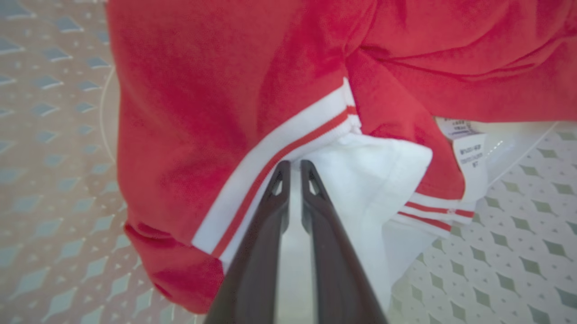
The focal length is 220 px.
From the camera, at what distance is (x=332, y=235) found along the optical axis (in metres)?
0.065

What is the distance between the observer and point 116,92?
3.87 inches

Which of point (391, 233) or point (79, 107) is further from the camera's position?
point (391, 233)

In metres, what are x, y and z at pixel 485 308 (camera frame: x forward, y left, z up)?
(0.088, -0.084, -0.066)

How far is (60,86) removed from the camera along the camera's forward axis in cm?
7.8

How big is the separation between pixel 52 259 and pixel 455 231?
0.181 m

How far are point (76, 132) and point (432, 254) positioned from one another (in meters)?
0.183

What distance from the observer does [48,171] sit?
0.275 feet

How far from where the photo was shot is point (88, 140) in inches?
3.84

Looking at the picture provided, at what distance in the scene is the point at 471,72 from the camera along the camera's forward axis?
91 mm

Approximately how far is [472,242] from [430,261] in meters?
0.022

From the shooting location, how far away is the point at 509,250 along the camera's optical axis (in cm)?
9.3

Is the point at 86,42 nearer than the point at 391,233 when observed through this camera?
Yes

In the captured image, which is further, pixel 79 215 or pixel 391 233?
pixel 391 233

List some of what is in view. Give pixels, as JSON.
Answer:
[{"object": "red garment", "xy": [217, 103]}]

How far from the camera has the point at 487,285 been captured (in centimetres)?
9.2

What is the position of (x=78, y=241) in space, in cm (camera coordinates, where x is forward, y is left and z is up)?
(8.8, 8.8, -3.7)
